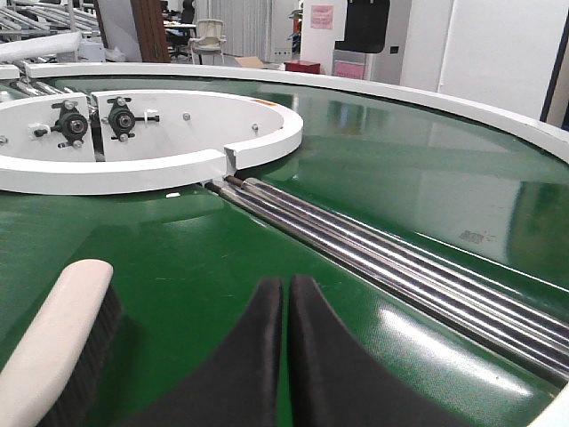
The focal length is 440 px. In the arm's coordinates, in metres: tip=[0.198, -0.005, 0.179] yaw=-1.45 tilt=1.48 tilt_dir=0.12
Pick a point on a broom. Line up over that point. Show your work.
Broom: at (53, 347)
Going straight down, the gripper lands at: (279, 383)
Offset right in the image ≈ -0.125 m
Offset up in the image ≈ 0.098 m
Image right, in the arm's axes = (cos(yaw), sin(yaw)) = (cos(-1.45), sin(-1.45)) = (0.121, -0.993)
Image up, in the arm's axes = (-sin(yaw), cos(yaw)) = (0.993, 0.121)
Move = offset right * image right + offset up * image up = -0.125 * (0.121, -0.993) + 0.098 * (0.993, 0.121) = (0.082, 0.136) m
Target = tip + move = (0.198, -0.005) + (0.082, 0.136) = (0.280, 0.131) m
Length of the move = sqrt(0.082^2 + 0.136^2) = 0.159 m
Lined up before the move (within 0.02 m)? 0.159 >= 0.02, so no
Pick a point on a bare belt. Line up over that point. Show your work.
Bare belt: at (196, 258)
Going straight down, the gripper lands at: (279, 383)
Offset right in the image ≈ -0.079 m
Offset up in the image ≈ 0.290 m
Image right, in the arm's axes = (cos(yaw), sin(yaw)) = (cos(-1.45), sin(-1.45)) = (0.121, -0.993)
Image up, in the arm's axes = (-sin(yaw), cos(yaw)) = (0.993, 0.121)
Move = offset right * image right + offset up * image up = -0.079 * (0.121, -0.993) + 0.290 * (0.993, 0.121) = (0.278, 0.114) m
Target = tip + move = (0.198, -0.005) + (0.278, 0.114) = (0.476, 0.109) m
Length of the move = sqrt(0.278^2 + 0.114^2) = 0.300 m
Lined up before the move (within 0.02 m)? 0.300 >= 0.02, so no
